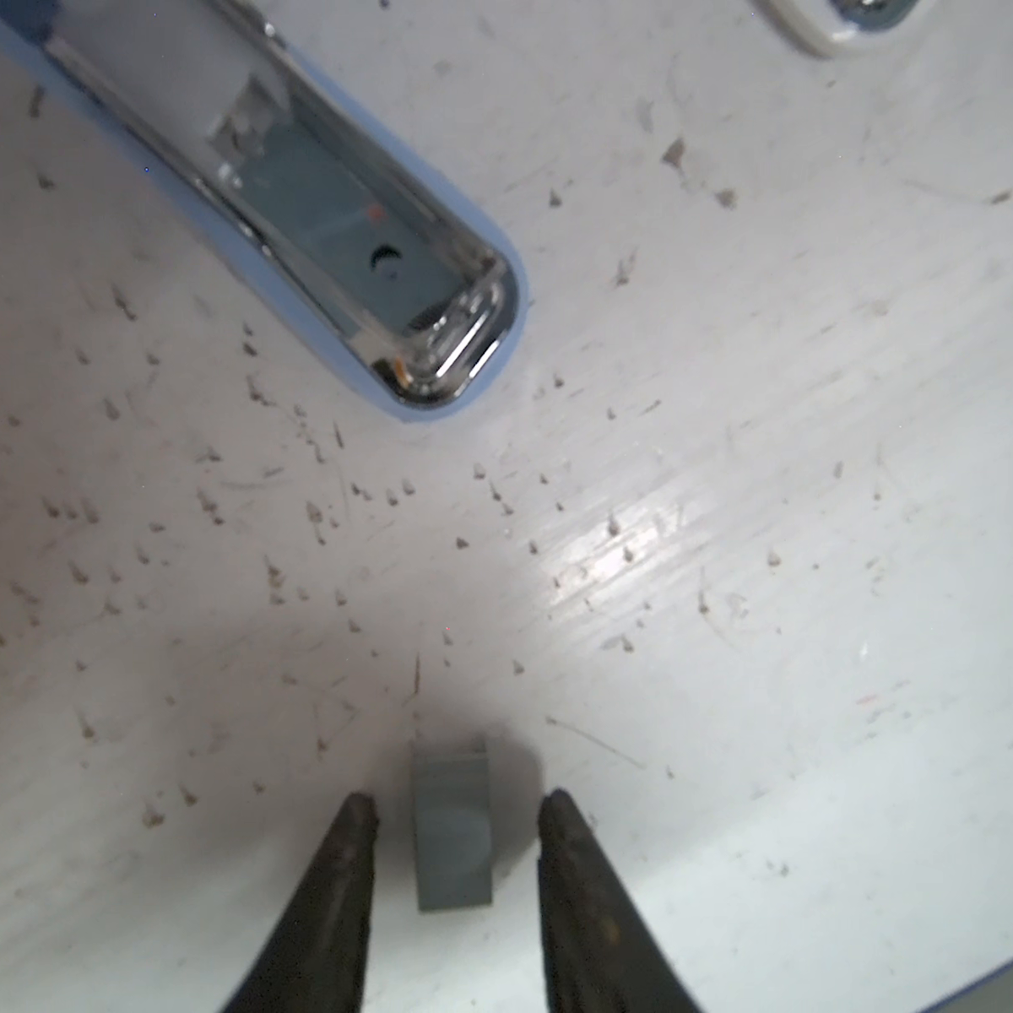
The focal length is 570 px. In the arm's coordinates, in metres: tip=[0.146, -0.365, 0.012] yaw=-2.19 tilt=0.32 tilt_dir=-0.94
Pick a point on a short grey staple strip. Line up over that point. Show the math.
Short grey staple strip: pixel (452, 834)
Where the gripper would land: (448, 823)
Error right in the picture ≈ 0.001 m
Error up in the picture ≈ -0.001 m
Picture right, in the arm's axes = (cos(yaw), sin(yaw)) = (cos(-2.19), sin(-2.19)) = (-0.580, -0.814)
Picture up, in the arm's axes = (-sin(yaw), cos(yaw)) = (0.814, -0.580)
Move = error right × picture right + error up × picture up = 0.001 × (-0.580, -0.814) + (-0.001) × (0.814, -0.580) = (-0.001, 0.000) m
Goal = tip + move = (0.146, -0.365) + (-0.001, 0.000) = (0.145, -0.365) m
Length of the move = √((-0.001)² + 0.000²) = 0.001 m
Lined up before the move (within 0.02 m)? 0.001 < 0.02, so yes
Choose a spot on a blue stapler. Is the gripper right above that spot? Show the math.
Blue stapler: pixel (349, 237)
Where the gripper would land: (448, 823)
Error right in the picture ≈ -0.013 m
Error up in the picture ≈ 0.083 m
Picture right, in the arm's axes = (cos(yaw), sin(yaw)) = (cos(-2.19), sin(-2.19)) = (-0.580, -0.814)
Picture up, in the arm's axes = (-sin(yaw), cos(yaw)) = (0.814, -0.580)
Move = error right × picture right + error up × picture up = -0.013 × (-0.580, -0.814) + 0.083 × (0.814, -0.580) = (0.075, -0.038) m
Goal = tip + move = (0.146, -0.365) + (0.075, -0.038) = (0.221, -0.403) m
Length of the move = √(0.075² + (-0.038)²) = 0.084 m
Lined up (within 0.02 m)? 0.084 ≥ 0.02, so no
